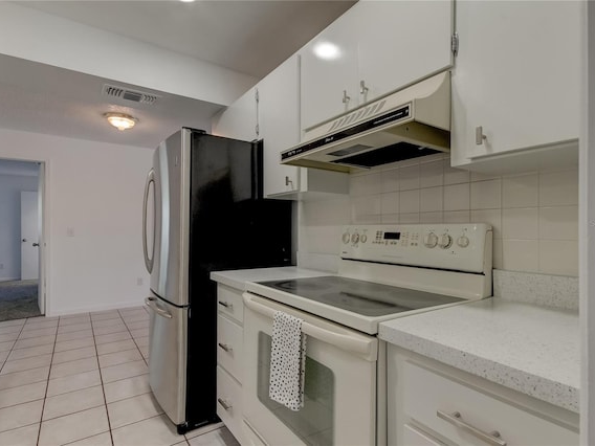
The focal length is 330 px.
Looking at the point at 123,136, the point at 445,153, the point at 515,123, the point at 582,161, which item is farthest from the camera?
the point at 123,136

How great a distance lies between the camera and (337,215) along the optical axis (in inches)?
80.1

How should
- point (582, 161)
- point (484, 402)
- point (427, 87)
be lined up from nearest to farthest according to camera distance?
point (582, 161)
point (484, 402)
point (427, 87)

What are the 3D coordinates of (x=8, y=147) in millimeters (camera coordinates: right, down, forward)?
(-3427, -903, 3875)

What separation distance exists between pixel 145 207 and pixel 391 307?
185 cm

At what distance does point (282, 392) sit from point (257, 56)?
2.47m

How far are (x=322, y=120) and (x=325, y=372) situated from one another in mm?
1170

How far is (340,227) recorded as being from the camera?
1.99 meters

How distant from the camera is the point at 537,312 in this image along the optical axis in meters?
1.05

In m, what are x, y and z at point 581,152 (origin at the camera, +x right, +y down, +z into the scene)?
(0.32, -0.08, 0.37)

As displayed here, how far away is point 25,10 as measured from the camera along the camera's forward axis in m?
2.06

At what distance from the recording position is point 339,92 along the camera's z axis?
1.57 metres

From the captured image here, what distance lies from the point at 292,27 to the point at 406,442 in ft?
7.87

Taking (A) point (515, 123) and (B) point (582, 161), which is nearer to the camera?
(B) point (582, 161)

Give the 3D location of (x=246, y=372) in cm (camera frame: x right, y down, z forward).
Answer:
(-23, 66, 147)

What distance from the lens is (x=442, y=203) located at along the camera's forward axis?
148 centimetres

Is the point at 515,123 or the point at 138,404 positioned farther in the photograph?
the point at 138,404

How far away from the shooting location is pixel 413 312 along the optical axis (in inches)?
39.6

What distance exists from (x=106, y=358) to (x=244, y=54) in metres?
2.76

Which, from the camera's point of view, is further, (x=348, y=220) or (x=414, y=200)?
(x=348, y=220)

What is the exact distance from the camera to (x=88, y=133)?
4.02 m

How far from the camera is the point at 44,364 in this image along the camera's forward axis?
2623mm

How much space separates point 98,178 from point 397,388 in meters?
4.77
